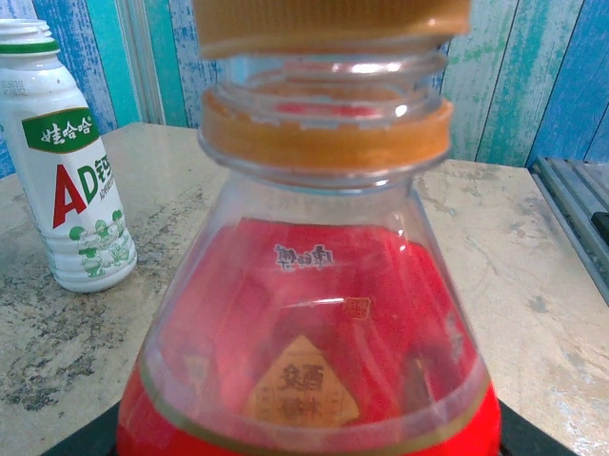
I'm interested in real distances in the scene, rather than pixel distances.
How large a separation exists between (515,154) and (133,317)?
0.623m

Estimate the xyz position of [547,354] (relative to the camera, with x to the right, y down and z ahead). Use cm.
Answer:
(17.6, 9.2, 26.8)

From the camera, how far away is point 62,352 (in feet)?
0.852

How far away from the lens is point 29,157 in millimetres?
244

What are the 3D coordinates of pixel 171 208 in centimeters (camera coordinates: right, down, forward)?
(-15.9, -2.4, 43.9)

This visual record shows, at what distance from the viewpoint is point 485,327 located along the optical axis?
28.9 centimetres

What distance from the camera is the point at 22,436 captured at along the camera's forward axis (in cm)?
21.0

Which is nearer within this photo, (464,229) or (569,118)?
(464,229)

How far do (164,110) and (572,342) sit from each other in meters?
0.774

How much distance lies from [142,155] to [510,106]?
58.6 centimetres

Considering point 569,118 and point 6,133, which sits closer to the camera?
point 6,133

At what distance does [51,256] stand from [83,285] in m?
0.032

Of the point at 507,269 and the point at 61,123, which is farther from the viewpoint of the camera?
the point at 507,269

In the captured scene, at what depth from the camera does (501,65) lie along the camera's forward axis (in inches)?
21.95

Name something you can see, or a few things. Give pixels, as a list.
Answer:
- red bottle (315, 332)

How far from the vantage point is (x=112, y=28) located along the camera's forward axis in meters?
0.653

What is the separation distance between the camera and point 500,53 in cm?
54.9

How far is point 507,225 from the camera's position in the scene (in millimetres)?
422
